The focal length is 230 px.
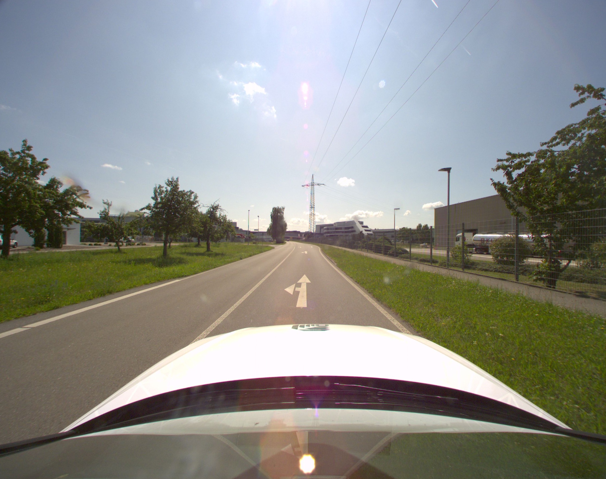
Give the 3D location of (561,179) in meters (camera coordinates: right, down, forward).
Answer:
(7.54, -1.71, 6.73)

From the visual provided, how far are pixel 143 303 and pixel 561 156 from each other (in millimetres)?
13211

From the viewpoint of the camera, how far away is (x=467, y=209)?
154 ft

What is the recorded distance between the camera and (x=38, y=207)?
1221cm

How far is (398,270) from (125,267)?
13.2 meters

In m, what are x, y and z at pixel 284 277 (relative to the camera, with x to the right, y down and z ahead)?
(-0.94, 1.61, 9.36)

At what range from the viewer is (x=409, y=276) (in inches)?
325

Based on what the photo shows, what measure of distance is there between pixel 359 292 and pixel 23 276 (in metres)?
12.3

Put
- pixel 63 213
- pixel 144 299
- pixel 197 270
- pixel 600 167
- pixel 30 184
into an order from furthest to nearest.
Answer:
pixel 63 213 > pixel 30 184 > pixel 197 270 > pixel 600 167 > pixel 144 299

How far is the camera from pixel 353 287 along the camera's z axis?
7.22m

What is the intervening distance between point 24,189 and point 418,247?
22.2m

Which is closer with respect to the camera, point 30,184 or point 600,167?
point 600,167

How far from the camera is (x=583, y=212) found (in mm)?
6160

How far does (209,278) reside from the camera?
9.50 meters

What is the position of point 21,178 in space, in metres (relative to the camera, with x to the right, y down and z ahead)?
(-16.21, -3.31, 12.86)

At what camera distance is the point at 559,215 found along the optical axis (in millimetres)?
6759

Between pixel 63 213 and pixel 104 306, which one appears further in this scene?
pixel 63 213

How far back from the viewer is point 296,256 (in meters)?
20.6

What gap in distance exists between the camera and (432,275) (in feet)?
25.3

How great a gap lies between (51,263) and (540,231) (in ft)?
69.1

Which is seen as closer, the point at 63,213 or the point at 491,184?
the point at 491,184

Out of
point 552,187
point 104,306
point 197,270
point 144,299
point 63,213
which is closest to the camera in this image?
point 104,306

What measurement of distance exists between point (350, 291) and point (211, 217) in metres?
21.4
